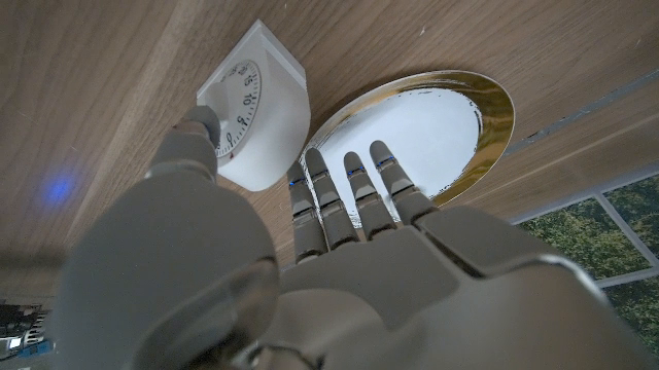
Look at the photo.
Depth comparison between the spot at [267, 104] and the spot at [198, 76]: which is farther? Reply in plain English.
The spot at [198, 76] is farther.
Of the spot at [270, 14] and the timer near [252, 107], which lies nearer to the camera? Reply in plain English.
Going with the timer near [252, 107].
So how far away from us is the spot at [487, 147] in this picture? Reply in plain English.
About 28.1 centimeters.
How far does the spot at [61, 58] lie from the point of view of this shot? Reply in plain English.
It's roughly 16.0 centimeters from the lens.
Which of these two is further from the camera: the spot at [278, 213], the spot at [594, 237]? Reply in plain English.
The spot at [594, 237].
